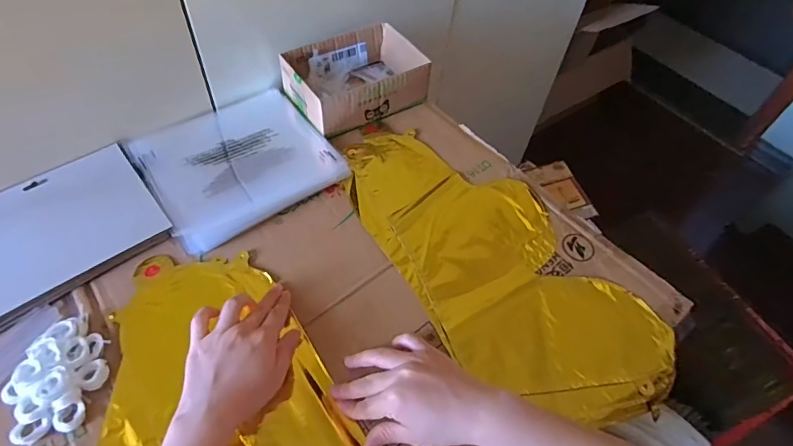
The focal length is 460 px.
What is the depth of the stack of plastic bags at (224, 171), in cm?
61.2
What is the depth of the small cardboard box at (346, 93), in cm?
67.6
